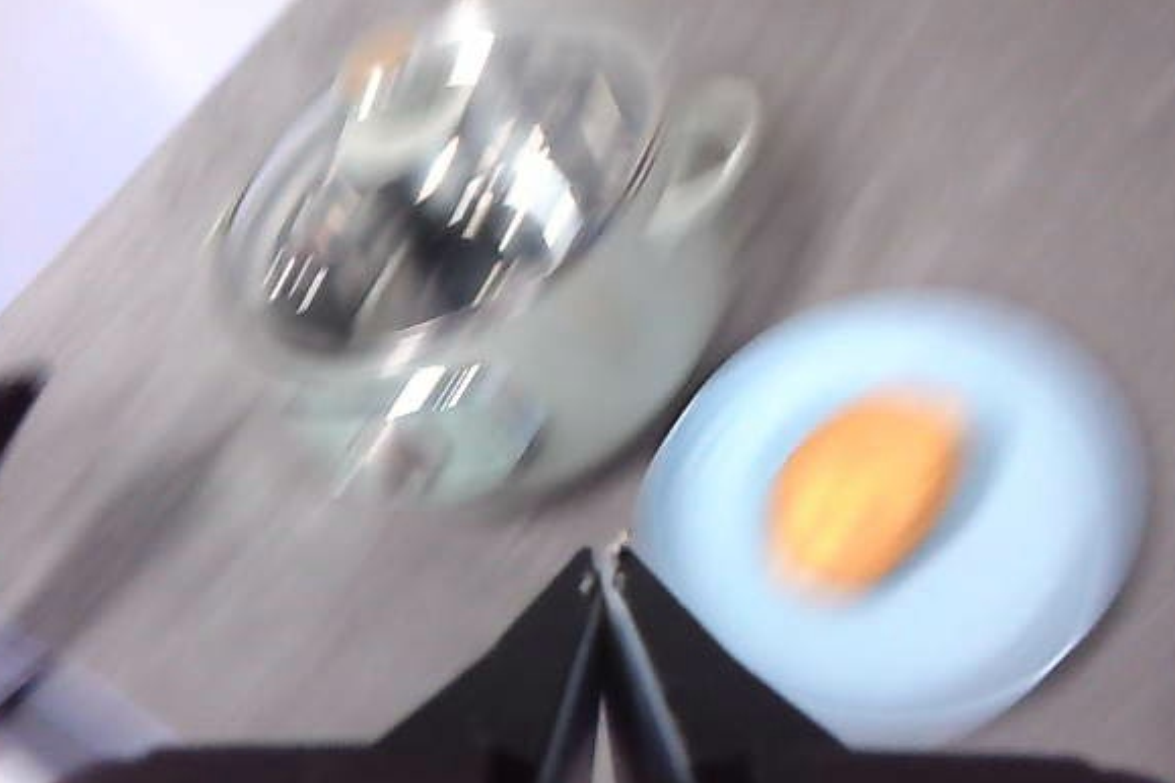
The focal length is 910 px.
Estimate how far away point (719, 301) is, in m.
0.47
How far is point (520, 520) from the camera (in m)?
0.48
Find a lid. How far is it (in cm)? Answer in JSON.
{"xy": [410, 153], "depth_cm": 43.1}
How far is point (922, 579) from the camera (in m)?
0.39
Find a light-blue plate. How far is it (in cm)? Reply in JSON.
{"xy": [920, 660], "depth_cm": 36.7}
